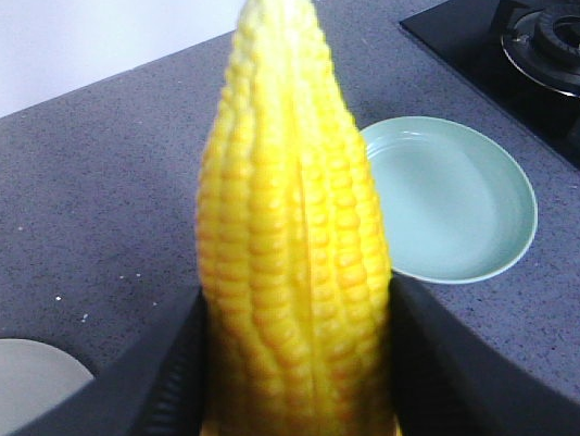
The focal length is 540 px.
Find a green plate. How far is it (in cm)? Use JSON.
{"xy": [458, 206], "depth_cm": 52.6}
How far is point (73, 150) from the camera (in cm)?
56.1
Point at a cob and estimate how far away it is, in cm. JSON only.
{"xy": [292, 251], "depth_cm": 9.8}
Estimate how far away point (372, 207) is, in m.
0.11
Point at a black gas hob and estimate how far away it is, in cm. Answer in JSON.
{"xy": [553, 39], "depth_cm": 64.7}
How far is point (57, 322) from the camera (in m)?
0.45
